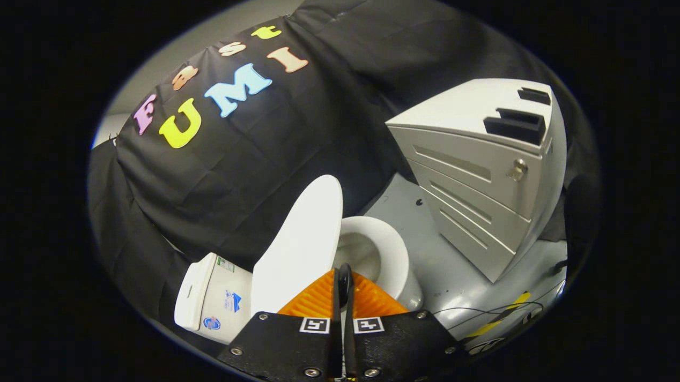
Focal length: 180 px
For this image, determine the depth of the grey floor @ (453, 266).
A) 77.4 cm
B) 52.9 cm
B

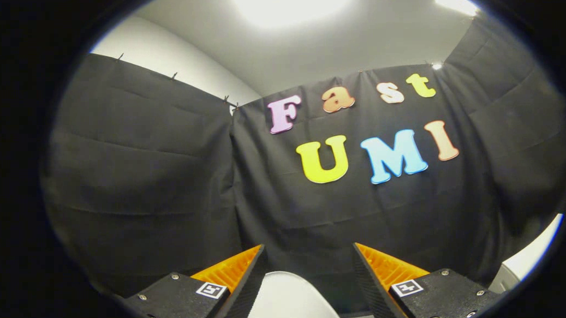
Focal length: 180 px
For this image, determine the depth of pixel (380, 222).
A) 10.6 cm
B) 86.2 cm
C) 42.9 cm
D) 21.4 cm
B

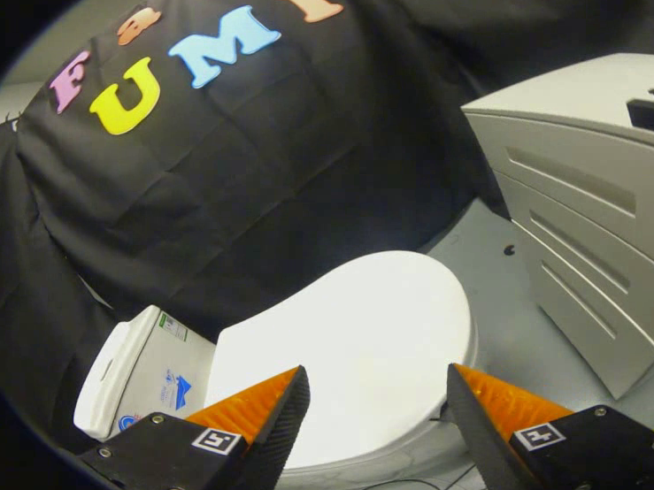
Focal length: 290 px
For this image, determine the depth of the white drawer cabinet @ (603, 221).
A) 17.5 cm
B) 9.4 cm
A

